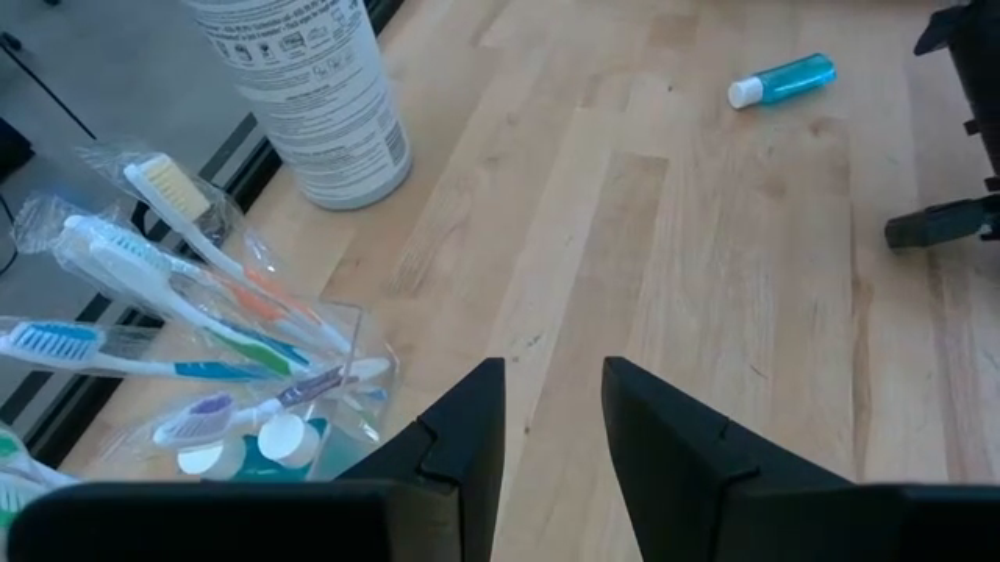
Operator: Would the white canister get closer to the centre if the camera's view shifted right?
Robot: no
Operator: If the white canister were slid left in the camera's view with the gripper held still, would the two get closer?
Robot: no
